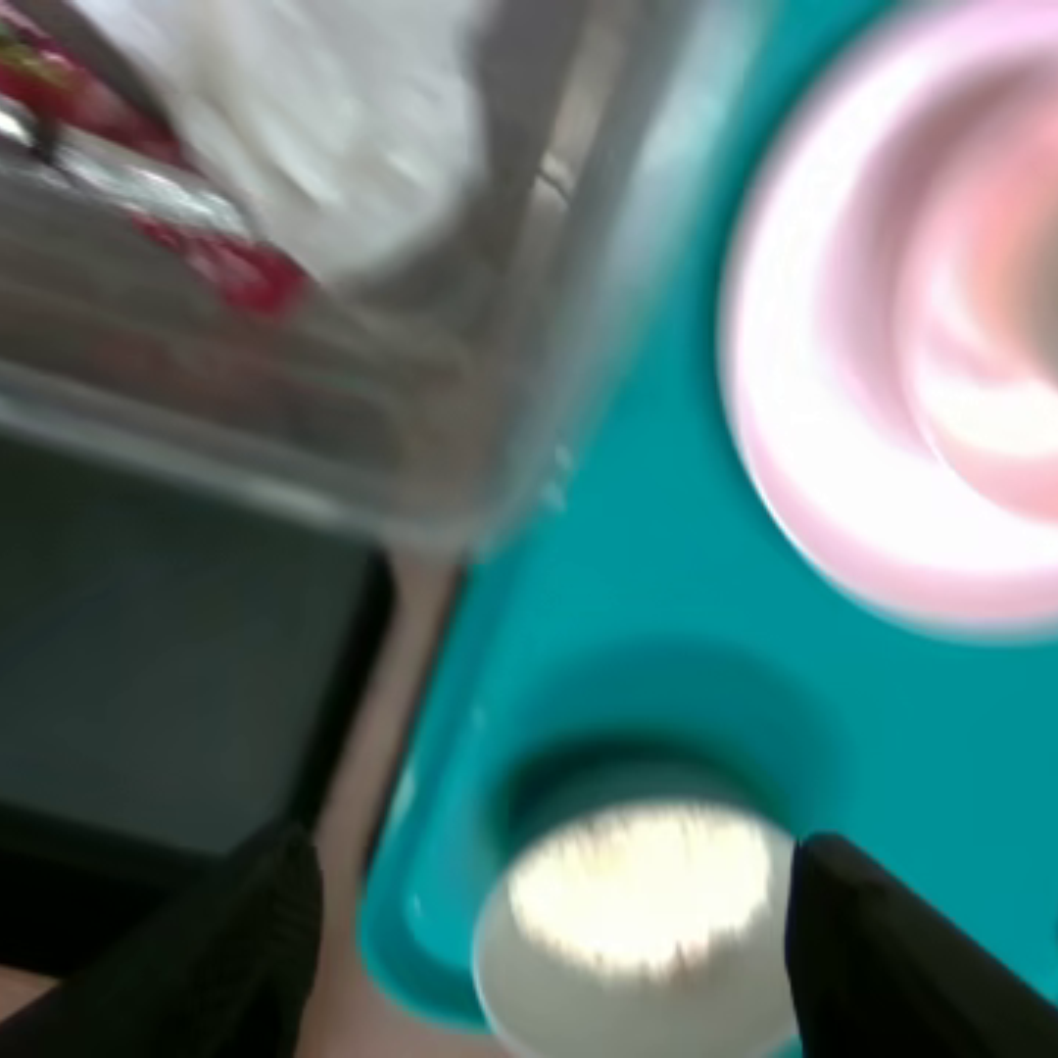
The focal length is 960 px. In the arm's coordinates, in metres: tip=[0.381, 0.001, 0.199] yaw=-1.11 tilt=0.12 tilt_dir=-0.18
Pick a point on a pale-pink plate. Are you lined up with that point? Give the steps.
Pale-pink plate: pixel (962, 568)
Going straight down, the gripper lands at: (519, 520)
Offset right in the picture ≈ 0.144 m
Offset up in the picture ≈ -0.050 m
Picture right, in the arm's axes = (cos(yaw), sin(yaw)) = (cos(-1.11), sin(-1.11)) = (0.445, -0.896)
Picture up, in the arm's axes = (-sin(yaw), cos(yaw)) = (0.896, 0.445)
Move = offset right × picture right + offset up × picture up = 0.144 × (0.445, -0.896) + (-0.050) × (0.896, 0.445) = (0.019, -0.151) m
Goal = tip + move = (0.381, 0.001) + (0.019, -0.151) = (0.400, -0.150) m
Length of the move = √(0.019² + (-0.151)²) = 0.152 m
Lined up (within 0.02 m)? 0.152 ≥ 0.02, so no
